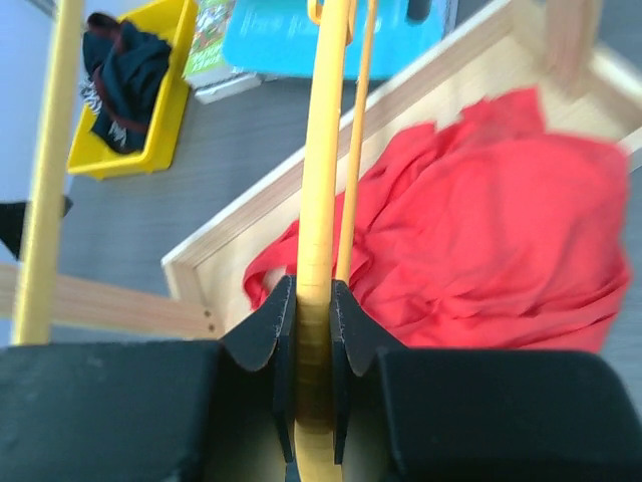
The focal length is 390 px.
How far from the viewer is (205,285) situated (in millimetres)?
582

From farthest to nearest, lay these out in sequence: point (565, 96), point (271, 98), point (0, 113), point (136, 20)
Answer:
point (136, 20), point (0, 113), point (271, 98), point (565, 96)

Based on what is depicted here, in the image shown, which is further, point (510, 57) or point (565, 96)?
point (510, 57)

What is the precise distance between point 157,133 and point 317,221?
647mm

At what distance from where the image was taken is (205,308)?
53.2cm

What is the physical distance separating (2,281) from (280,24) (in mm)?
469

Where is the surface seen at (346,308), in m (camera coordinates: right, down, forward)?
(0.007, 0.019, 0.109)

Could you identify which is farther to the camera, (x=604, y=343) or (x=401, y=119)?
(x=401, y=119)

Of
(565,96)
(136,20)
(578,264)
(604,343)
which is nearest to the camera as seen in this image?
(578,264)

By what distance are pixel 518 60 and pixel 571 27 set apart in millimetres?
123

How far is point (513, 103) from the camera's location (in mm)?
430

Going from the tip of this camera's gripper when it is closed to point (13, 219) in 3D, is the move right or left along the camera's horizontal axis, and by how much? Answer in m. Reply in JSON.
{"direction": "left", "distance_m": 0.302}

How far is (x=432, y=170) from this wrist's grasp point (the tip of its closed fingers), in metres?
0.27

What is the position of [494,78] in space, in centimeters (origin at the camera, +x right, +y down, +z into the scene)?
(20.5, -19.3, 46.6)

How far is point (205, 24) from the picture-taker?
703 mm

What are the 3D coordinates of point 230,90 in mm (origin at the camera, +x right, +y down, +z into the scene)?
(-160, -259, 678)

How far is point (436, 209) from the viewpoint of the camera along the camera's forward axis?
38.8 cm

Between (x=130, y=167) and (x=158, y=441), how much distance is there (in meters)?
0.76

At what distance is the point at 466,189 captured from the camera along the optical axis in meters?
0.36

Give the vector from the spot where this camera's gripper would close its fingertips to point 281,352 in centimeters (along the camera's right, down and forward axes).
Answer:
(-0.6, 0.6, -6.7)

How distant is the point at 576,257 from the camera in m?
0.32

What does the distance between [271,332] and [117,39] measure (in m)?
0.77

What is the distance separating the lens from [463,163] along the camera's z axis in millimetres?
364

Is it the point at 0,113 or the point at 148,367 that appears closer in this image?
the point at 148,367

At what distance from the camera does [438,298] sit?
0.38 m

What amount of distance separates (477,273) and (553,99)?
229mm

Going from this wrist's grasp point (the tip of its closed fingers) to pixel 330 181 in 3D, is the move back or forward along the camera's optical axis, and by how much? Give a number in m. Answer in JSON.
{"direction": "back", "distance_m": 0.025}
